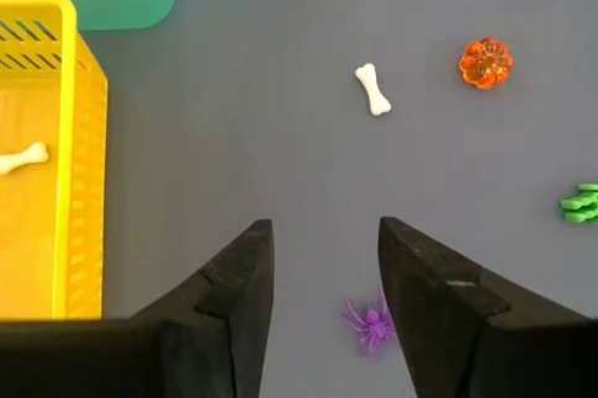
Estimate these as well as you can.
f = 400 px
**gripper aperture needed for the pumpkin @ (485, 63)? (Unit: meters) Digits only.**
0.023

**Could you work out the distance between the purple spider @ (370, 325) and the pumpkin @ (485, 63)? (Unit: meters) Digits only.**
0.137

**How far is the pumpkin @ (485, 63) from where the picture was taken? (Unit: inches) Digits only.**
7.5

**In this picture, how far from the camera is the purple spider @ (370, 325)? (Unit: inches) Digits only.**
7.5

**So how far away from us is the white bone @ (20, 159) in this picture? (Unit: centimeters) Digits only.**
19.0

